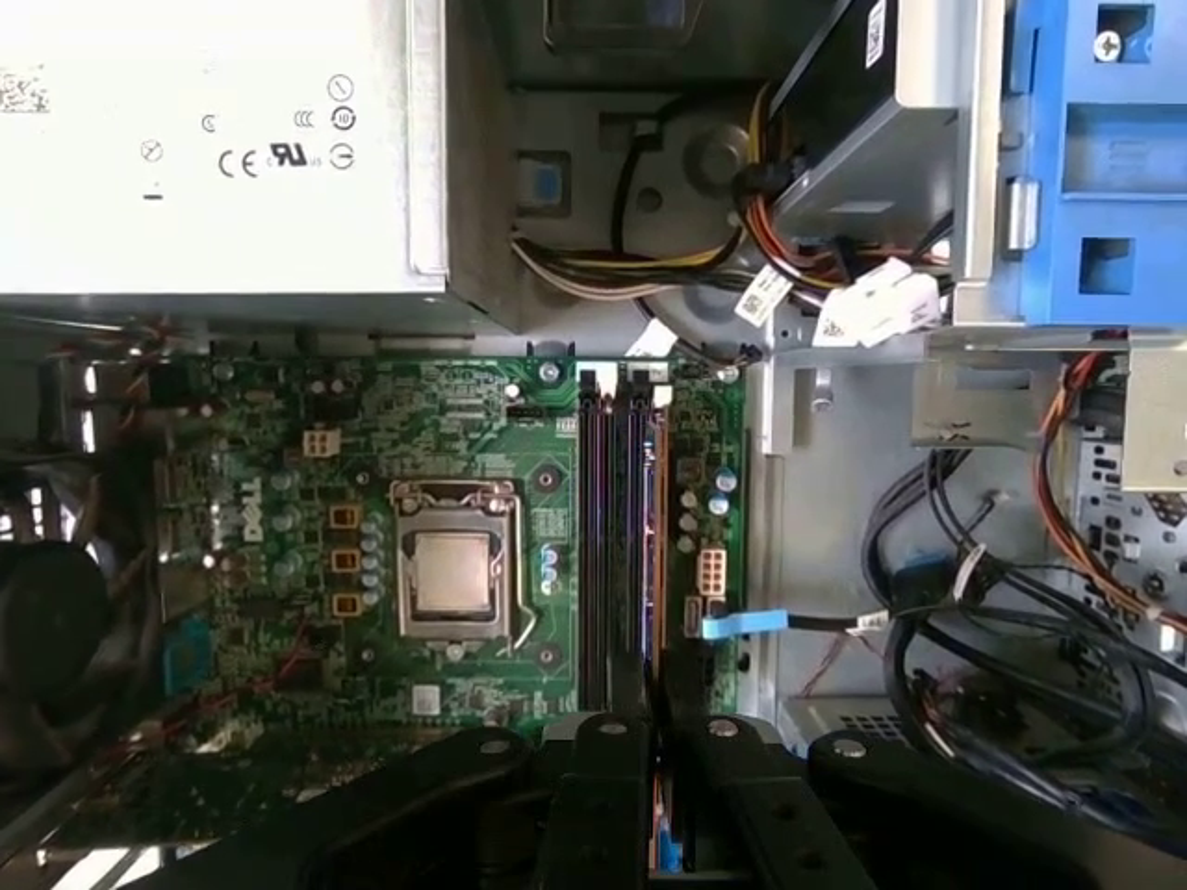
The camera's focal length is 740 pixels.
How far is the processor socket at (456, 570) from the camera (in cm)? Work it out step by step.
Actual size ~ 6.6 cm
Endpoints: (454, 480), (458, 639)
Size in the image = sqrt((458 - 454)**2 + (639 - 480)**2) = 159 px
Depth = focal length * actual size / size in the image = 740 * 6.6 / 159 = 30.7 cm
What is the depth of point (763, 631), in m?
0.320
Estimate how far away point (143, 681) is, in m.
0.246
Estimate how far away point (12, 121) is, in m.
0.148
